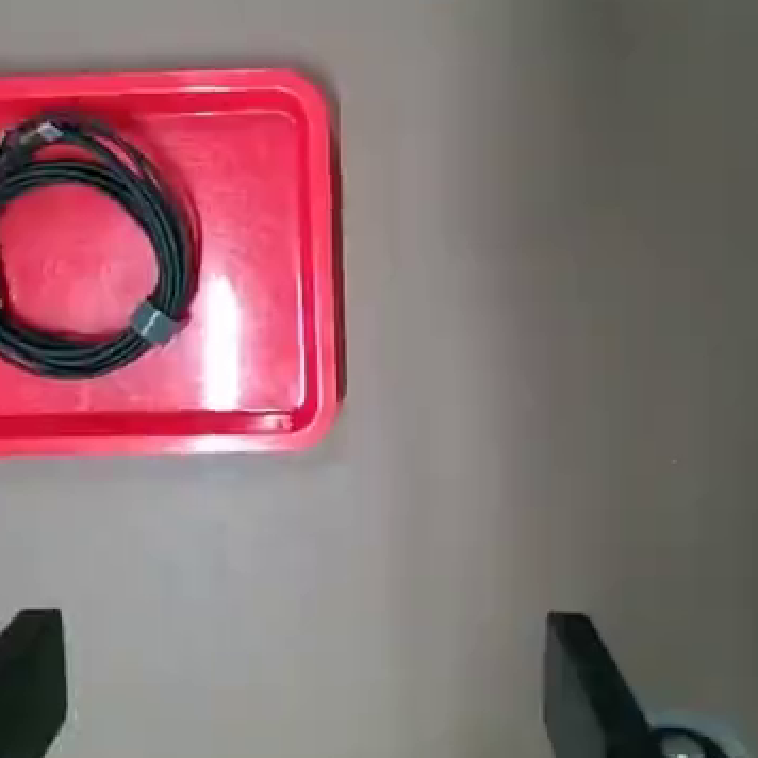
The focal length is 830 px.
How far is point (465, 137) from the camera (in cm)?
58.1
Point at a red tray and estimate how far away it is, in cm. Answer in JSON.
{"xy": [277, 260], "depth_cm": 60.0}
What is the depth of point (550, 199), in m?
0.587
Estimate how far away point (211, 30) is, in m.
0.573
